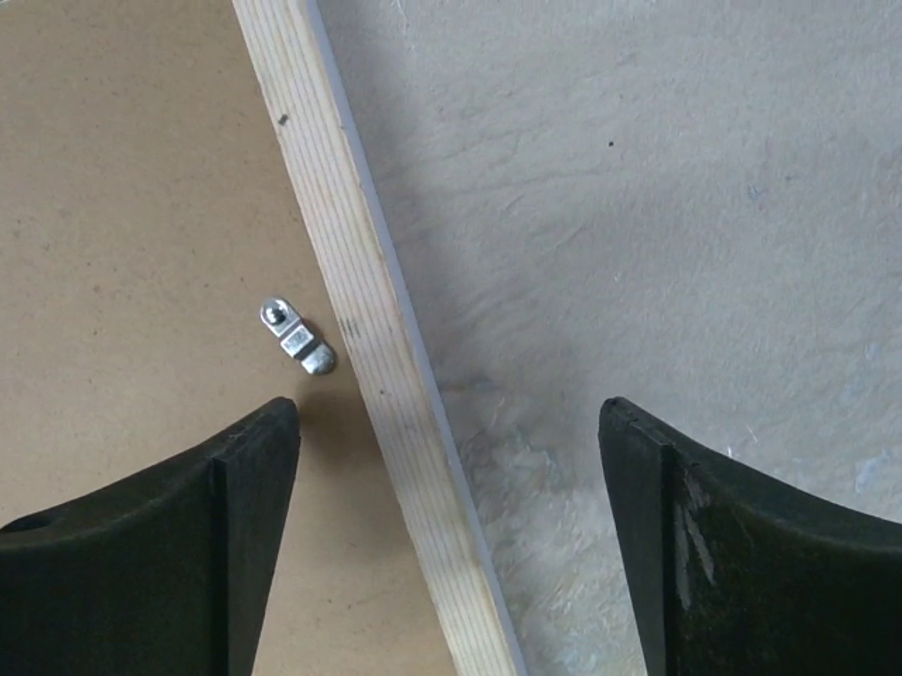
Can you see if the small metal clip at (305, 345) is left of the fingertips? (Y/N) Y.
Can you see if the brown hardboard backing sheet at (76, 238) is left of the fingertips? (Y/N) Y.
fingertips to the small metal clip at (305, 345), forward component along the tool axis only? About 18 mm along the axis.
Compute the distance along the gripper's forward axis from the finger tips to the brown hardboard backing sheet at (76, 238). Roughly 38 mm ahead of the tips.
